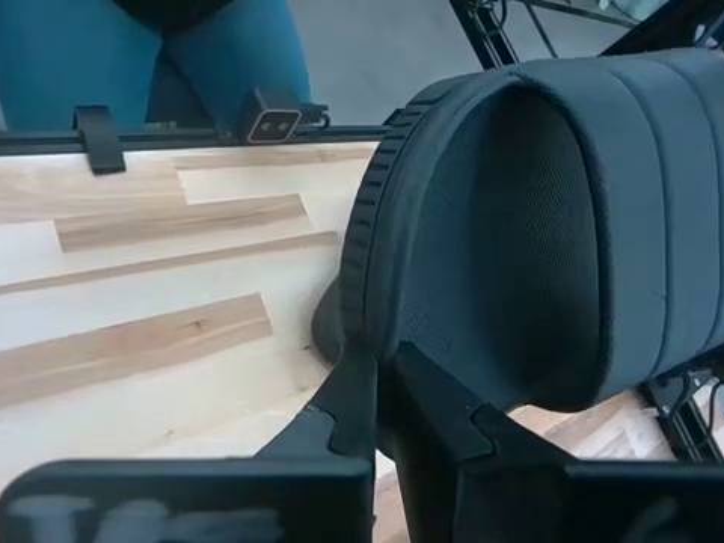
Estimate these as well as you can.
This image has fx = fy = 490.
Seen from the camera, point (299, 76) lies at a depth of 70 centimetres.
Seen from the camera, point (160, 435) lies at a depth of 33 centimetres.
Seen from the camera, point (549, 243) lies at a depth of 16 centimetres.
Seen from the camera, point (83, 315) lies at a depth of 33 centimetres.
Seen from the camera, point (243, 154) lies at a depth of 45 centimetres.
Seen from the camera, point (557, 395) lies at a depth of 16 centimetres.
